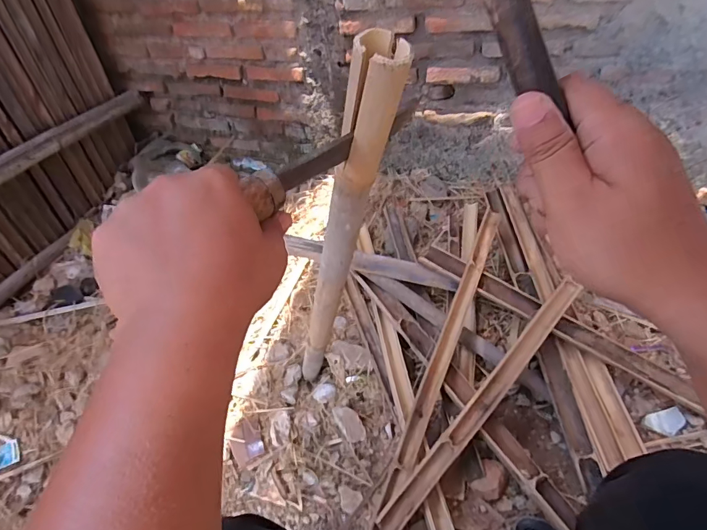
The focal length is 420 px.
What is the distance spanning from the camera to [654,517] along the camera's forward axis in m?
0.380

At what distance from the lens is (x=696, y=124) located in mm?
1193

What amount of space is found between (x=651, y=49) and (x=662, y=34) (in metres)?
0.040

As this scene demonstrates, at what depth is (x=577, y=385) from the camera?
2.898 ft

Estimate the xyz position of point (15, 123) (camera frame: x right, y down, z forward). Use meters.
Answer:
(-1.032, -0.432, 1.287)

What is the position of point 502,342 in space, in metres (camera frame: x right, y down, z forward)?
(0.355, 0.185, 1.004)

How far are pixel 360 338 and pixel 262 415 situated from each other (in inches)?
11.01

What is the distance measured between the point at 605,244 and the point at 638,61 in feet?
4.401

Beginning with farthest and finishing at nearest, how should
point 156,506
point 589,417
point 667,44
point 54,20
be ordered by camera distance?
point 54,20, point 667,44, point 589,417, point 156,506

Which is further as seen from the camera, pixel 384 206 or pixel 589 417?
pixel 384 206

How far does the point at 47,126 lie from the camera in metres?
1.374

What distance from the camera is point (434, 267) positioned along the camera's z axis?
1.027 metres

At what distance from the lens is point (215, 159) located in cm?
166.4

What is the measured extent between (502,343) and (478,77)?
0.823 metres

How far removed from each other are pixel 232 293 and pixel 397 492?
0.658 meters

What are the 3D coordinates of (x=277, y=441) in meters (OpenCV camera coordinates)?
(-0.155, 0.361, 0.861)

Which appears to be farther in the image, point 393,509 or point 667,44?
point 667,44

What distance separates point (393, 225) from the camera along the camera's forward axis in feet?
4.081

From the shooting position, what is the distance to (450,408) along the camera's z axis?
87.6 centimetres

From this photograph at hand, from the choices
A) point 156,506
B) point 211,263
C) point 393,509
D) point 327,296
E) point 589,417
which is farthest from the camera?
point 589,417

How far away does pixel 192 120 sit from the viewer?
67.18 inches

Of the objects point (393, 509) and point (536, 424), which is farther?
point (536, 424)

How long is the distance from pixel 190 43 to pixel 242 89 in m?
0.236
